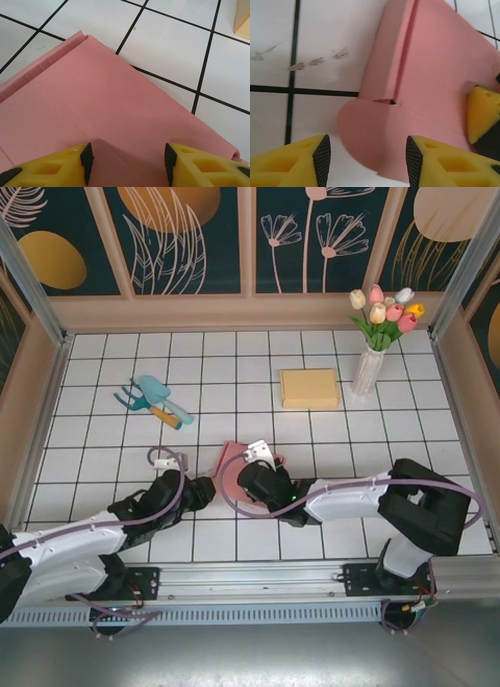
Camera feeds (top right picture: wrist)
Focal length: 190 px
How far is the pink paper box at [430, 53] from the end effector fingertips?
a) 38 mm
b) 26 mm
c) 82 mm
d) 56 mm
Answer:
c) 82 mm
